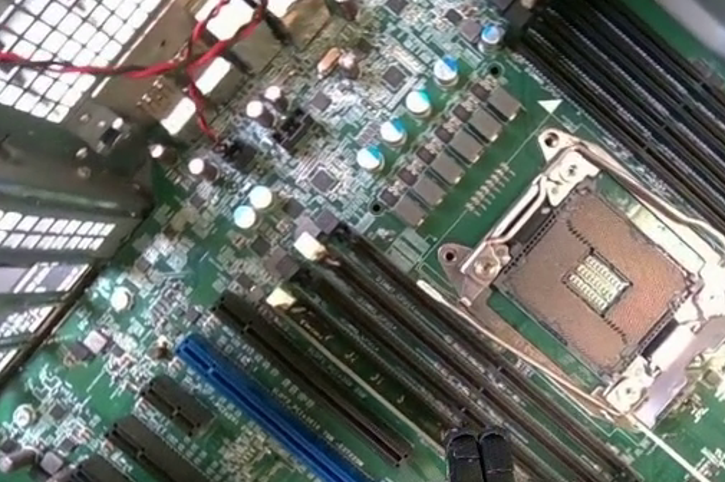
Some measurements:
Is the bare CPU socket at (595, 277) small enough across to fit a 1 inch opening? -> nope
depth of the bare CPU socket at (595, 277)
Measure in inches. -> 8.2
